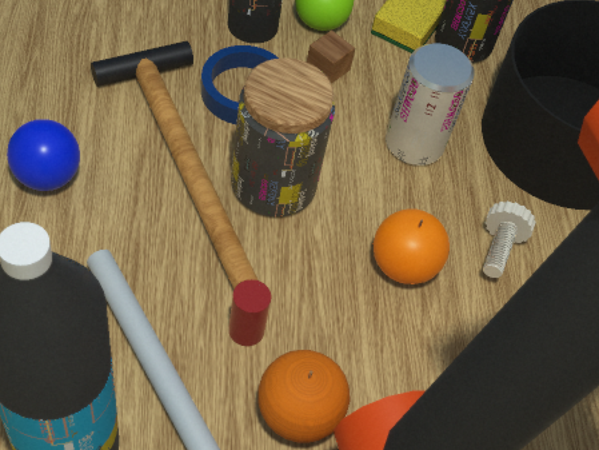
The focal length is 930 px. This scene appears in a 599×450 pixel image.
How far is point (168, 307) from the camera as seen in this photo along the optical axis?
87.7cm

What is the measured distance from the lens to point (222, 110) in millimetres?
1005

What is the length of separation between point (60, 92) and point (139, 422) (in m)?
0.39

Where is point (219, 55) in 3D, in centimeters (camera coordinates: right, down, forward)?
(-8.9, -18.7, 103.9)

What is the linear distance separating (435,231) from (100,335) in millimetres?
390

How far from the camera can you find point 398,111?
3.200 ft

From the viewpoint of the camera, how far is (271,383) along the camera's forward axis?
779 millimetres

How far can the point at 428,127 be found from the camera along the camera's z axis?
0.96 meters

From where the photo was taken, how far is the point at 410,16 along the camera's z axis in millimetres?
1104

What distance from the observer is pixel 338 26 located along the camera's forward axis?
1.10 meters

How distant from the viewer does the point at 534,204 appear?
1.00 m

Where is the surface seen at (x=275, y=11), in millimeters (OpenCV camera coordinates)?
(-27, -241, 1063)

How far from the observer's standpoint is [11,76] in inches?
39.99

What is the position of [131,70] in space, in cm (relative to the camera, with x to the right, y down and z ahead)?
(-18.3, -16.8, 101.6)
